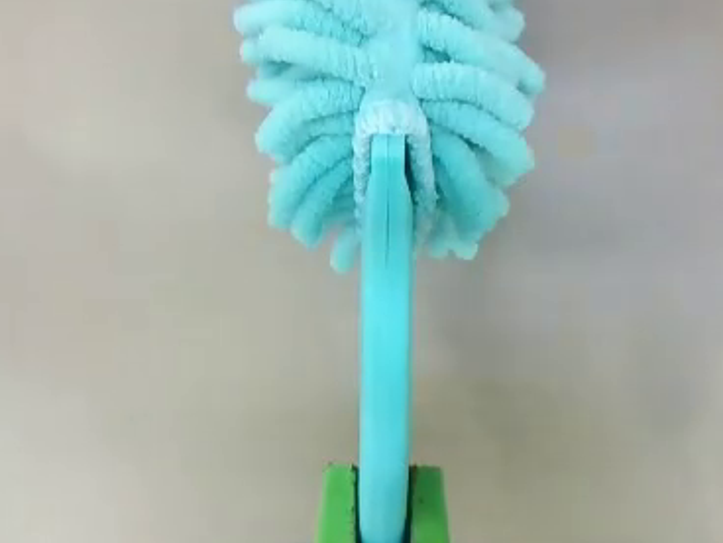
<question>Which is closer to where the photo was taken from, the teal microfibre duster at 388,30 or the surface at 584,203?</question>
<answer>the teal microfibre duster at 388,30</answer>
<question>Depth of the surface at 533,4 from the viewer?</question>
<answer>about 10.4in</answer>
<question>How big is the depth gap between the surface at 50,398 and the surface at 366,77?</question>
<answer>about 7.7in</answer>
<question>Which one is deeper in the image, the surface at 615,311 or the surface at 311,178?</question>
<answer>the surface at 615,311</answer>
